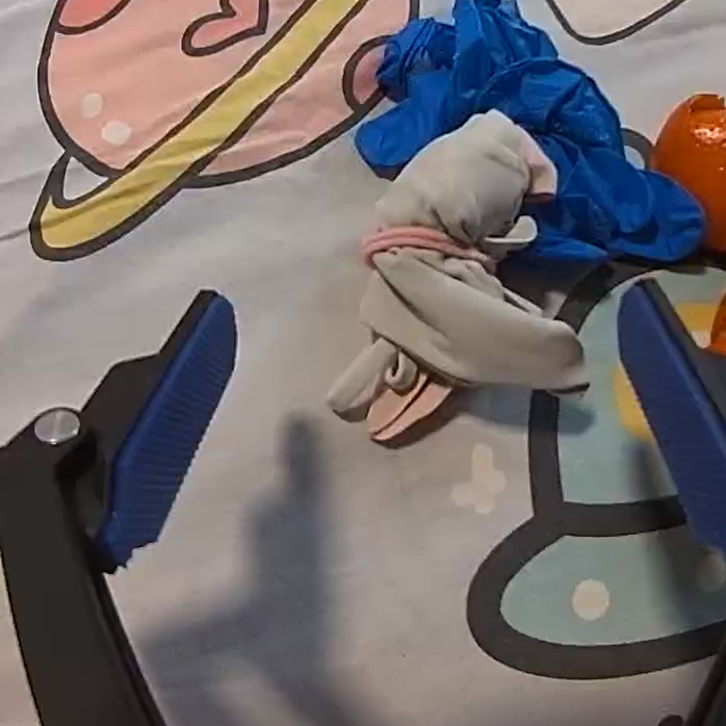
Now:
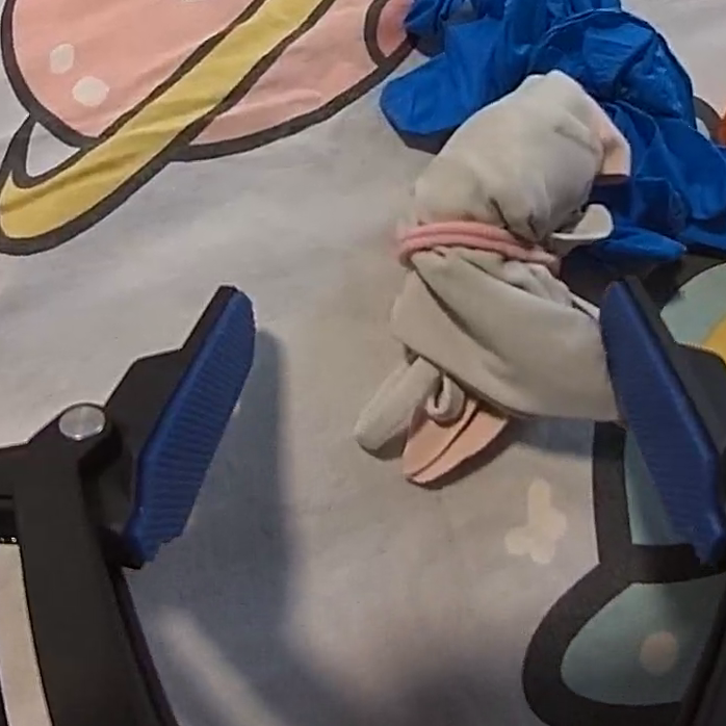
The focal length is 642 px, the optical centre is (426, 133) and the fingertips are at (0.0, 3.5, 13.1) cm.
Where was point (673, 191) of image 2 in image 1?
[593, 206]
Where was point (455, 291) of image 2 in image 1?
[405, 282]
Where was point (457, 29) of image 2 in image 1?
[417, 79]
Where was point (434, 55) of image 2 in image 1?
[400, 101]
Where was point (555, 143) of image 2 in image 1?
[486, 166]
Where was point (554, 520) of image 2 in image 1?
[495, 477]
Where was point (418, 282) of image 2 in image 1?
[378, 277]
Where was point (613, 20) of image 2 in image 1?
[547, 67]
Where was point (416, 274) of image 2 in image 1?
[377, 271]
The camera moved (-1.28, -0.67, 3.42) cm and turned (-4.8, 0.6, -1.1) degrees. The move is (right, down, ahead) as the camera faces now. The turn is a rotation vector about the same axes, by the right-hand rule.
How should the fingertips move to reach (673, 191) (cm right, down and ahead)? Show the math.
Match in image 1: (593, 206)
Lens distortion: too large to triangulate
Estimated depth: about 13.8 cm
Right of the camera: about 5.6 cm
Down from the camera: about 1.3 cm
Offset = (right, down, depth) - fingertips = (5.6, 1.3, 13.8) - (0.0, 3.5, 13.1) = (5.6, -2.2, 0.7) cm
Between the fingers? no
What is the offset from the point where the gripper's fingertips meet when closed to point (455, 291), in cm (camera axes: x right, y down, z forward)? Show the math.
Match in image 1: (405, 282)
Lens distortion: small
Corrected for the turn = (405, 282) rotated by (4.8, -0.6, 1.1) degrees = (396, 226)
Parallax in y = 226 - 291 = -65 px
Pixels from centre = 226 - 133 = 93 px
Depth = (focal length * move down - pixels from centre * move ahead) / parallax = (642 * (-0.67) - 93 * 3.42) / (-65) = (-430.14 - 318.06) / (-65) = -748.2 / (-65) = 11.5 cm
Right of the camera = (x - centre x) * depth / focal length = (455 - 426) * 11.5 / 642 = 0.5 cm
Down from the camera = (y - centre y) * depth / focal length = (291 - 133) * 11.5 / 642 = 2.8 cm
Offset = (right, down, depth) - fingertips = (0.5, 2.8, 11.5) - (0.0, 3.5, 13.1) = (0.5, -0.7, -1.6) cm
Between the fingers? yes
